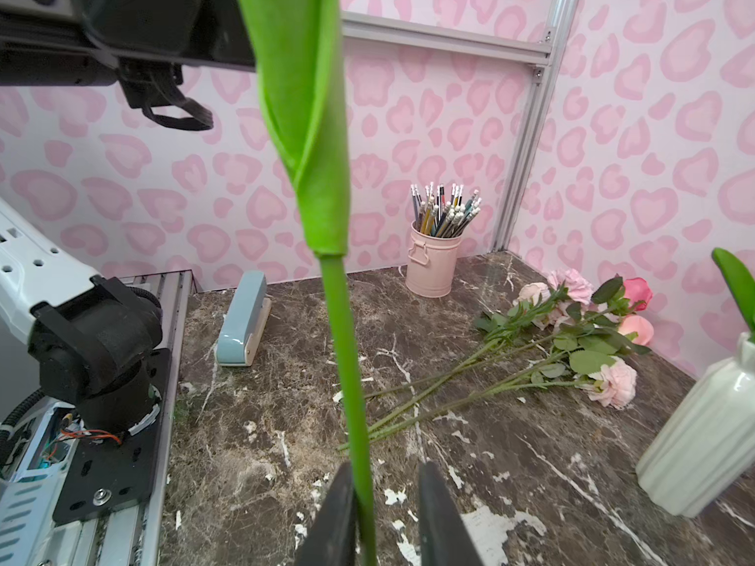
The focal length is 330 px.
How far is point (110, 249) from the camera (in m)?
0.565
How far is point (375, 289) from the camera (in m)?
0.630
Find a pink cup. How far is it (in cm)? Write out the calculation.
Location: (433, 253)
Edge pixels: (423, 296), (435, 237)
Span in pixels = sqrt((435 - 423)^2 + (296 - 237)^2) = 60 px
Real span ≈ 11.0 cm
Depth = focal length * real span / span in pixels = 330 * 11.0 / 60 = 60.5 cm
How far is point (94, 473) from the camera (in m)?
0.311
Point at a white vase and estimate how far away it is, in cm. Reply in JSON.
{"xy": [742, 405], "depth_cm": 26.6}
